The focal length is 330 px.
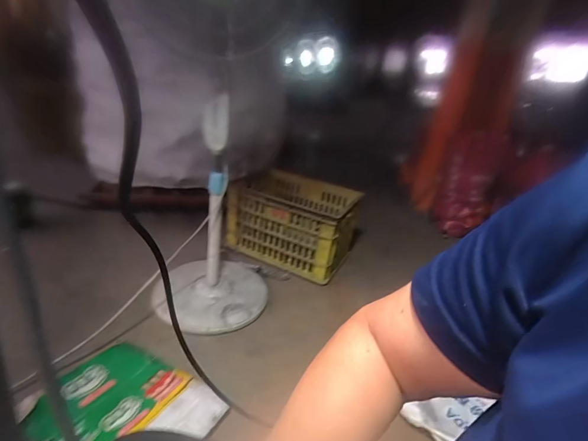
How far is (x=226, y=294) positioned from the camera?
3.585ft

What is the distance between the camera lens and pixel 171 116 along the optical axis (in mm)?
1206

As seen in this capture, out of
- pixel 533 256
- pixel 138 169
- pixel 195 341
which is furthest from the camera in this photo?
pixel 138 169

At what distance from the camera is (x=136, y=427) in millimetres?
696

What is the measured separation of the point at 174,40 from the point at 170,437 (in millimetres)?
847

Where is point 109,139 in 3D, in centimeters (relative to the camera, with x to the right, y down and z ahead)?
(-78.8, -34.7, 142.3)

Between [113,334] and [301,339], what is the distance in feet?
1.741

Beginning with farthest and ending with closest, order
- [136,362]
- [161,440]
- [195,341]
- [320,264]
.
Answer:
[320,264] → [195,341] → [136,362] → [161,440]

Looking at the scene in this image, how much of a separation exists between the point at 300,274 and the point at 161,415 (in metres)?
0.682

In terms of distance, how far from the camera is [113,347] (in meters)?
0.892

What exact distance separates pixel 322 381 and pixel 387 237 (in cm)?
174.8

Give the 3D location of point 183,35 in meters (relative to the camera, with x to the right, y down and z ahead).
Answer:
(-0.262, -0.438, 0.792)

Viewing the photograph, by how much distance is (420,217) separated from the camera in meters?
1.890

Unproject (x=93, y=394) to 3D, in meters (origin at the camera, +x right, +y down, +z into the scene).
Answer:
(-0.454, 0.392, 0.754)

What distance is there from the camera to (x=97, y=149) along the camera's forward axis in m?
1.461

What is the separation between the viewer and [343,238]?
1386mm

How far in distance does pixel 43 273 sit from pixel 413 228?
67.17 inches

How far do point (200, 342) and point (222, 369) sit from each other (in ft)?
0.410

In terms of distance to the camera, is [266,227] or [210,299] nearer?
[210,299]

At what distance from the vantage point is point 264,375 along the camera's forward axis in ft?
2.842

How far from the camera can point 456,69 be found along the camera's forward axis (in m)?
1.579

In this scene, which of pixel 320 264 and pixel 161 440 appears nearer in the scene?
pixel 161 440
